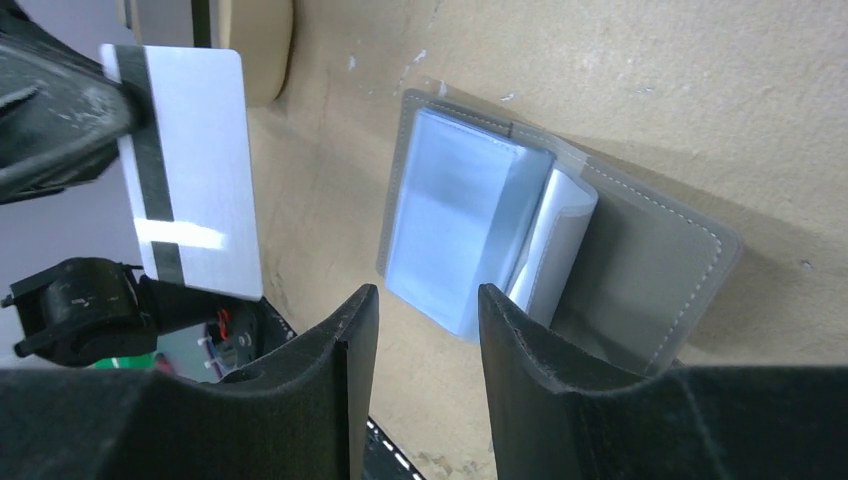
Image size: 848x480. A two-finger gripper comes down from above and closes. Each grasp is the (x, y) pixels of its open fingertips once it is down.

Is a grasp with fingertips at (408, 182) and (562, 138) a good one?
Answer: Yes

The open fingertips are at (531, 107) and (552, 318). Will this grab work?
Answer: Yes

